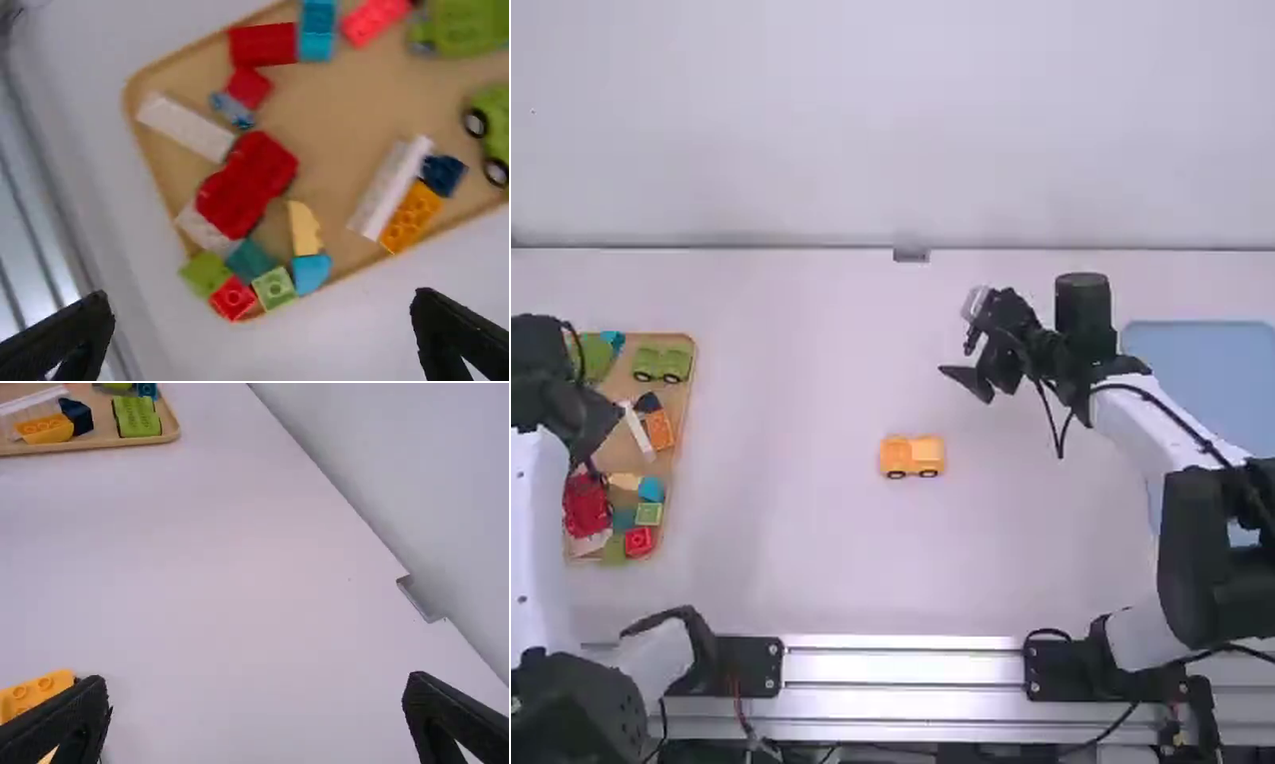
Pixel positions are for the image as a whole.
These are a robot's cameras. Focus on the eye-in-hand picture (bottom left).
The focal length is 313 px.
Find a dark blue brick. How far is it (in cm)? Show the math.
Location: (77, 417)
Opposite edges: (67, 418), (89, 408)
Apparent span = √((89 - 67)² + (418 - 408)²) = 24 px
Physical span ≈ 3.3 cm
Depth = focal length · physical span / apparent span = 313 · 3.3 / 24 = 43.0 cm
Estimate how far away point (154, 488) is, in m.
0.409
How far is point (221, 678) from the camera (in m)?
0.278
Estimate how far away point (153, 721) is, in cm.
24.8
